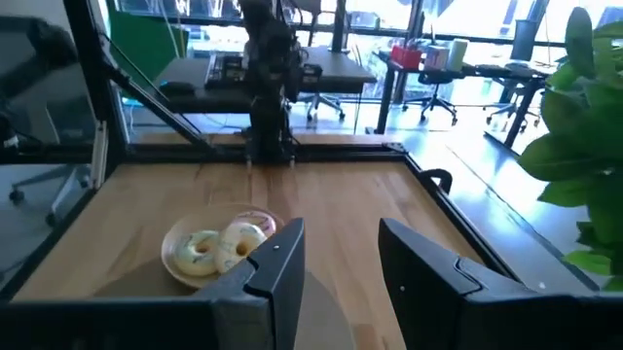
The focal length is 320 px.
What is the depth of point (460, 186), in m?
2.47
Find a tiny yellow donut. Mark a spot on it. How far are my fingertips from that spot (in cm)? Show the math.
Where the fingertips would meet: pixel (347, 228), depth: about 10.9 cm
Tiny yellow donut: pixel (198, 246), depth: about 49.5 cm
Ahead = object depth - fingertip depth = 49.5 - 10.9 = 38.6 cm
Right of the fingertips: about -19.8 cm
Down from the fingertips: about 9.4 cm
Straight-line distance = sqrt(ahead^2 + right^2 + down^2) = sqrt(38.6^2 + (-19.8)^2 + 9.4^2) = 44.4 cm
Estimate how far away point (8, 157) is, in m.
0.72
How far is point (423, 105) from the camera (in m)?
3.80
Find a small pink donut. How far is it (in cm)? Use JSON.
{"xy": [263, 218], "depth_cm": 55.7}
